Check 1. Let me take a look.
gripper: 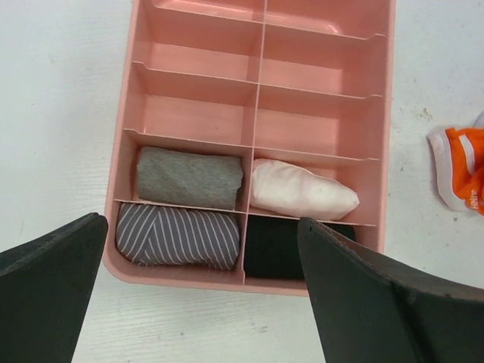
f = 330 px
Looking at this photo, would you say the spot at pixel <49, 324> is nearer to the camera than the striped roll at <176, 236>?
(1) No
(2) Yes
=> (2) Yes
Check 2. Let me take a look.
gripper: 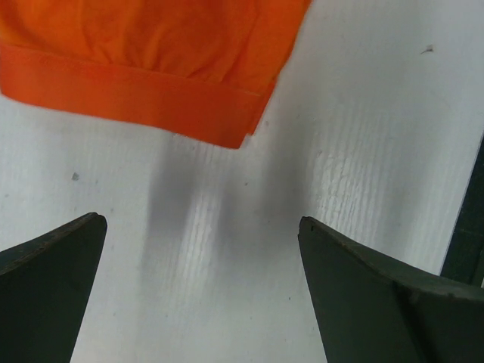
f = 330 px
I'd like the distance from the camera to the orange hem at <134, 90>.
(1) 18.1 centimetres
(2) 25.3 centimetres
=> (1) 18.1 centimetres
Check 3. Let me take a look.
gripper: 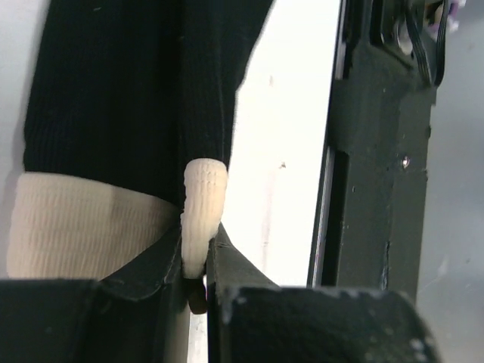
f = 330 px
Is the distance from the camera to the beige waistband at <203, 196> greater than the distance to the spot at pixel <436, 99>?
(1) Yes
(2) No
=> (2) No
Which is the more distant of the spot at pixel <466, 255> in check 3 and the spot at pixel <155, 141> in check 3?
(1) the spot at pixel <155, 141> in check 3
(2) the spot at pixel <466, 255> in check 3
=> (2) the spot at pixel <466, 255> in check 3
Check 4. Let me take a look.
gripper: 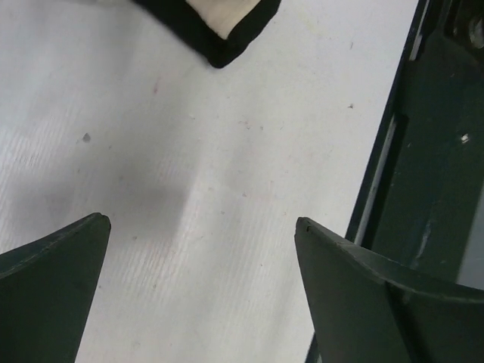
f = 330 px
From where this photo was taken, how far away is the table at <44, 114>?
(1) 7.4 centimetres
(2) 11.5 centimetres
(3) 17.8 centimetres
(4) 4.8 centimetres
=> (3) 17.8 centimetres
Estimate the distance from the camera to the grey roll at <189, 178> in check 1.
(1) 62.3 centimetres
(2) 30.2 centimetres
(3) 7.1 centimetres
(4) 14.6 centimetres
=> (2) 30.2 centimetres
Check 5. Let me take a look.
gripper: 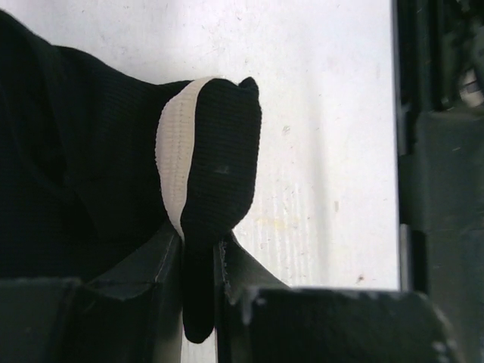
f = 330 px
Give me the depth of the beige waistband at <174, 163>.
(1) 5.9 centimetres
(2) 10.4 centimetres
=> (2) 10.4 centimetres
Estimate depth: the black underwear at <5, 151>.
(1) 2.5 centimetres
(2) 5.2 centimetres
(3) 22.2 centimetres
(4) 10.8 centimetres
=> (4) 10.8 centimetres
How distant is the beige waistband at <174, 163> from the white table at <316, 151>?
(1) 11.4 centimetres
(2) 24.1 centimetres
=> (1) 11.4 centimetres
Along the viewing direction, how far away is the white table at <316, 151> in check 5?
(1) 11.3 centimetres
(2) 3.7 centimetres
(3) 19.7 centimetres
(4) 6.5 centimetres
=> (3) 19.7 centimetres
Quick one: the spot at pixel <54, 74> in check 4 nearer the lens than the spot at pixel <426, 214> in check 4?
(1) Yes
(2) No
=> (1) Yes
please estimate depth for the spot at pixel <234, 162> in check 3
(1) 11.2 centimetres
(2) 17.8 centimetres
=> (2) 17.8 centimetres
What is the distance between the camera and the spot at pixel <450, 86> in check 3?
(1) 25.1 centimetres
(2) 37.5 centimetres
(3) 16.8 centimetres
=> (2) 37.5 centimetres
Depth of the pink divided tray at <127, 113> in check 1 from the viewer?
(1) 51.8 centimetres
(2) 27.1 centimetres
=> (2) 27.1 centimetres
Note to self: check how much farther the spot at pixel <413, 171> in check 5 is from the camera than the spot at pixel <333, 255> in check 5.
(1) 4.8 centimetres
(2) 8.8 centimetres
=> (1) 4.8 centimetres
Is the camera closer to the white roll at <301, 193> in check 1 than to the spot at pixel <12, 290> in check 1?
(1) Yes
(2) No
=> (2) No
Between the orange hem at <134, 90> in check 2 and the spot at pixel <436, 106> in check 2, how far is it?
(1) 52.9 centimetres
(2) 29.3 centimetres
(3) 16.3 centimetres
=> (3) 16.3 centimetres
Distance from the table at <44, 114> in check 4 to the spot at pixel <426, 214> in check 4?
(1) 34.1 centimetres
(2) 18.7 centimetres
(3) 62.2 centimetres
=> (1) 34.1 centimetres
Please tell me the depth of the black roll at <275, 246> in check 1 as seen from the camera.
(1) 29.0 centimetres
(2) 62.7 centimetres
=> (1) 29.0 centimetres
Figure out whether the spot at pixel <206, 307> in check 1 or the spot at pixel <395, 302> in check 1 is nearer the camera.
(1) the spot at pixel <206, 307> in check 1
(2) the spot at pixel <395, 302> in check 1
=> (2) the spot at pixel <395, 302> in check 1
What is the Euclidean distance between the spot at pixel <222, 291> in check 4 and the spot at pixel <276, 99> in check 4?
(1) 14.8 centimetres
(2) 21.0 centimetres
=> (1) 14.8 centimetres
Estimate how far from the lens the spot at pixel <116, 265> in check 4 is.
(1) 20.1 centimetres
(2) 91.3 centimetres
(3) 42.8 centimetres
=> (1) 20.1 centimetres
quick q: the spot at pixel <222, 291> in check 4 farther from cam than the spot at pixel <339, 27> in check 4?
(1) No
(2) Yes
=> (1) No
